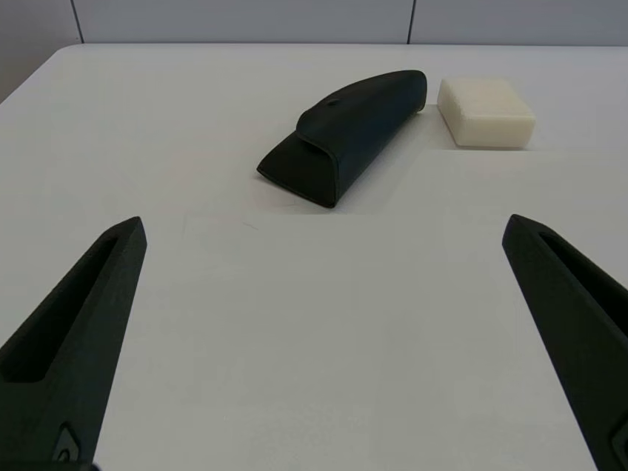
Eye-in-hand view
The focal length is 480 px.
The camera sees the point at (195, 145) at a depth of 15.4 in.
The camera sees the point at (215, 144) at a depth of 15.6 in.
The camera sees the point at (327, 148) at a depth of 12.5 in.
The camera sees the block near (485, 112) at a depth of 15.4 in.
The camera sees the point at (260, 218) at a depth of 12.6 in.
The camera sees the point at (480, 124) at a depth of 15.3 in.
